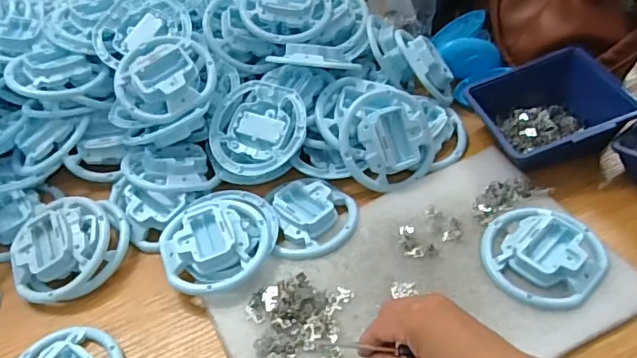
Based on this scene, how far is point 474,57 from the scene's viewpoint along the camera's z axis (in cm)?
63.0

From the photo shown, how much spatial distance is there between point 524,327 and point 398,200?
16.5cm

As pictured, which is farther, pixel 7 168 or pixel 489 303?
pixel 7 168

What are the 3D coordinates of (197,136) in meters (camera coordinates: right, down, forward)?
(-0.131, -0.047, 0.578)

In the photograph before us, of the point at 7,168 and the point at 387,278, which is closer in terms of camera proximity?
the point at 387,278

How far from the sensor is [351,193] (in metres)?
0.546

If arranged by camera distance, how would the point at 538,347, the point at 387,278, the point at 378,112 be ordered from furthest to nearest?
the point at 378,112 > the point at 387,278 > the point at 538,347

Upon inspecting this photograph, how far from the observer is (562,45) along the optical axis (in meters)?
0.594

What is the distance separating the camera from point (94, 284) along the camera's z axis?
1.604 ft

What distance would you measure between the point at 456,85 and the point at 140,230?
0.395 meters

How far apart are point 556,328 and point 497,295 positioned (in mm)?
51

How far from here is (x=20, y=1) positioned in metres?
0.700

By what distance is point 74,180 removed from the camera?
0.588 metres

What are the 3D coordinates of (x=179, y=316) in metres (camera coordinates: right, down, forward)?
(-0.124, 0.122, 0.474)

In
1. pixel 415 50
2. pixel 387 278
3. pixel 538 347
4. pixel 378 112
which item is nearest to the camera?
pixel 538 347

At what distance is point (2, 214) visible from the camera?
55.9 centimetres

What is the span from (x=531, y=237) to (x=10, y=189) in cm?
52.3

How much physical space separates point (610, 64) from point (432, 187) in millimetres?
241

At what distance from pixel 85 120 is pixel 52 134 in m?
0.036

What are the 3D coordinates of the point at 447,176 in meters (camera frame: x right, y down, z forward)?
(0.133, -0.003, 0.551)

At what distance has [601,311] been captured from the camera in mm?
434

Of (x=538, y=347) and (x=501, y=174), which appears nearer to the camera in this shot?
(x=538, y=347)

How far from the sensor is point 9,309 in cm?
48.8
